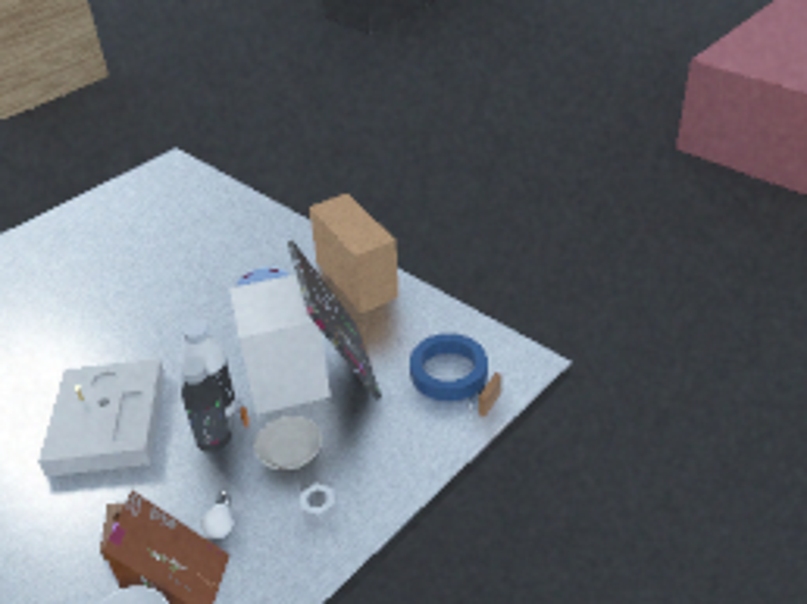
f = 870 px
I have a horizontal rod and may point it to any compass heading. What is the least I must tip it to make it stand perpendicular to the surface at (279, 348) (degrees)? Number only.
0

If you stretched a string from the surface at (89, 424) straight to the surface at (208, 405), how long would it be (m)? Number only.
0.18

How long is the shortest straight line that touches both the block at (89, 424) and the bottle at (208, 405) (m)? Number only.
0.05

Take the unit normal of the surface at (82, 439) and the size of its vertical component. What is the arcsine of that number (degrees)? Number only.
89

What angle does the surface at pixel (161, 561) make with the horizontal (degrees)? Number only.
50

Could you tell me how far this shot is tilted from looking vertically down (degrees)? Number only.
49

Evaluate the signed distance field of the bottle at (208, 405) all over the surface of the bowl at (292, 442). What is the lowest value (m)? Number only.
0.04

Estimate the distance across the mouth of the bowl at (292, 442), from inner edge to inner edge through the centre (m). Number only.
0.08

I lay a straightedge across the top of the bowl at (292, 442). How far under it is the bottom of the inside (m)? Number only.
0.02

